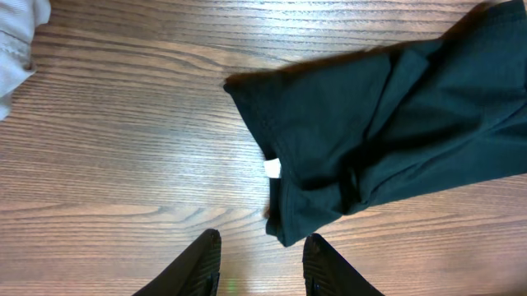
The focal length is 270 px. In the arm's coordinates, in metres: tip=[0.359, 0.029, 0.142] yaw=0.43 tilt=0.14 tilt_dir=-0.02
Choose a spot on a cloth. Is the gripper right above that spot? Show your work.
Cloth: at (25, 13)
Where the gripper would land: (241, 101)
Gap right in the picture ≈ -0.101 m
Gap up in the picture ≈ 0.070 m
Picture right, in the arm's axes = (cos(yaw), sin(yaw)) = (cos(0.43), sin(0.43)) = (0.909, 0.417)
Picture up, in the arm's axes = (-sin(yaw), cos(yaw)) = (-0.417, 0.909)
Move = gap right × picture right + gap up × picture up = -0.101 × (0.909, 0.417) + 0.070 × (-0.417, 0.909) = (-0.121, 0.022) m
Target = tip + move = (0.359, 0.029) + (-0.121, 0.022) = (0.238, 0.051) m
Distance to move = √((-0.121)² + 0.022²) = 0.123 m
Lined up (within 0.02 m)? 0.123 ≥ 0.02, so no
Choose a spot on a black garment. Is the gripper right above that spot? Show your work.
Black garment: at (387, 127)
Where the gripper would land: (241, 101)
Gap right in the picture ≈ 0.141 m
Gap up in the picture ≈ -0.032 m
Picture right, in the arm's axes = (cos(yaw), sin(yaw)) = (cos(0.43), sin(0.43)) = (0.909, 0.417)
Picture up, in the arm's axes = (-sin(yaw), cos(yaw)) = (-0.417, 0.909)
Move = gap right × picture right + gap up × picture up = 0.141 × (0.909, 0.417) + (-0.032) × (-0.417, 0.909) = (0.142, 0.030) m
Target = tip + move = (0.359, 0.029) + (0.142, 0.030) = (0.501, 0.059) m
Distance to move = √(0.142² + 0.030²) = 0.145 m
Lined up (within 0.02 m)? 0.145 ≥ 0.02, so no
